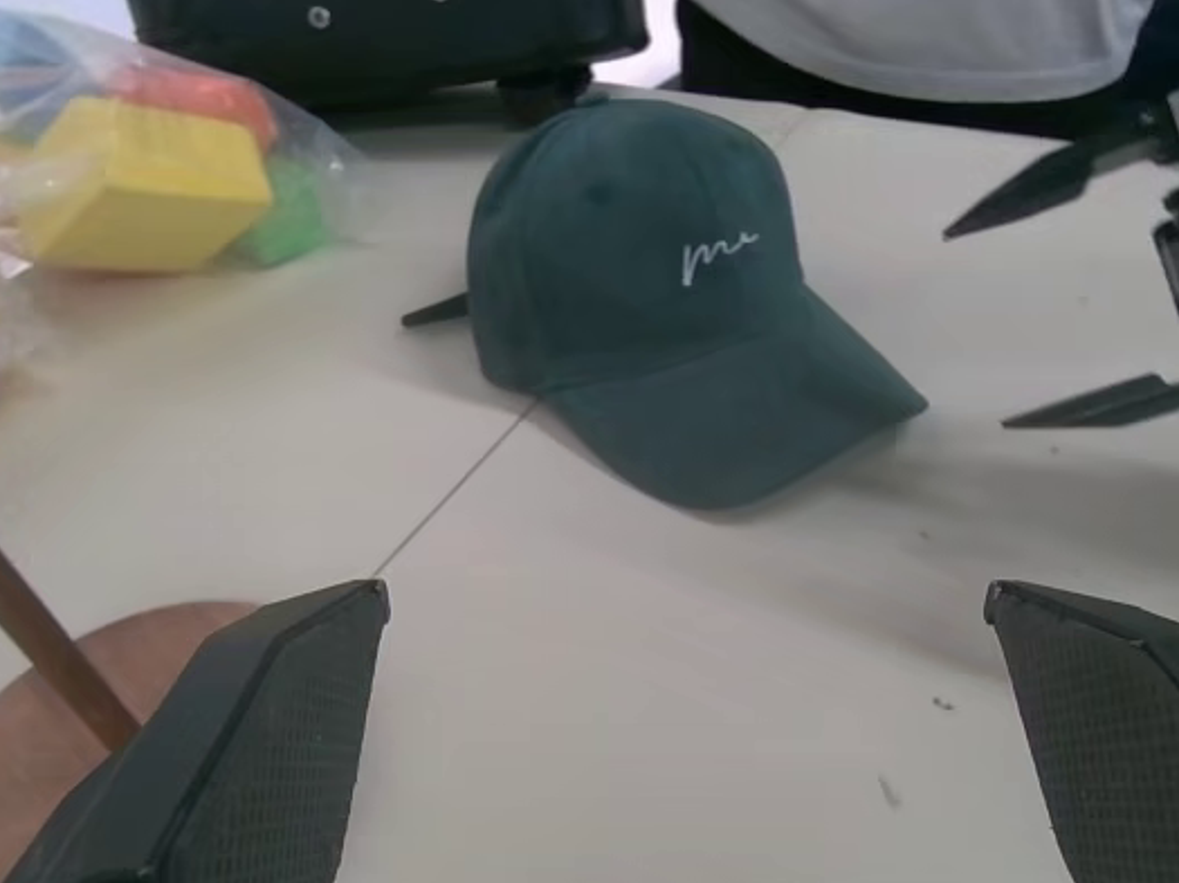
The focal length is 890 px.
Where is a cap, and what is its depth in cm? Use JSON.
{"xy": [641, 299], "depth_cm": 38.3}
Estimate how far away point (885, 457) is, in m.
0.389
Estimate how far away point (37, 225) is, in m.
0.442
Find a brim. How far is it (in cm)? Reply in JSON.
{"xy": [721, 430], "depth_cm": 37.2}
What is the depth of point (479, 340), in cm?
42.9
